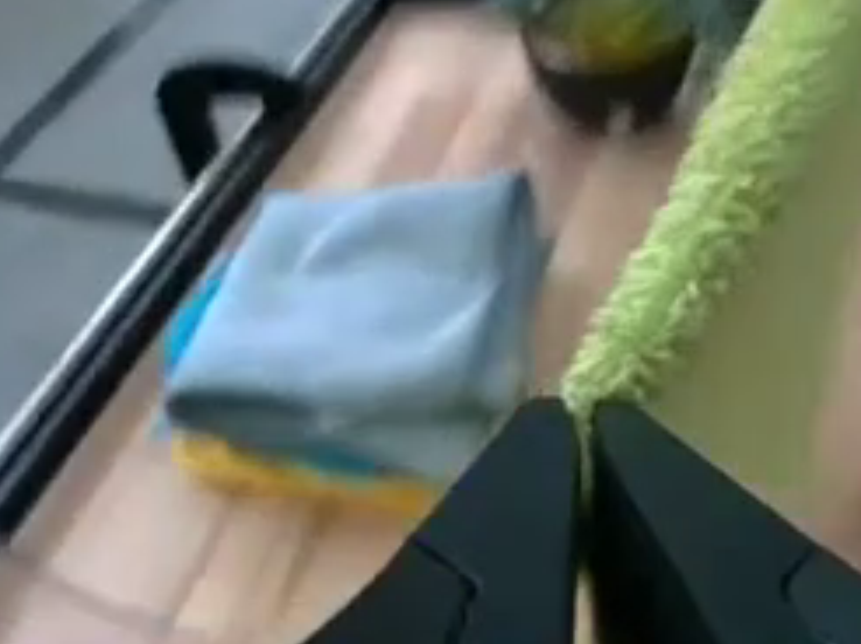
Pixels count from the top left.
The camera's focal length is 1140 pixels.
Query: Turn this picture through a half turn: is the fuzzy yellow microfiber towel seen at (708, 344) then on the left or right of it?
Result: left
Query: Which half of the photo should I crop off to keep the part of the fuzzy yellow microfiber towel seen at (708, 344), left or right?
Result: left
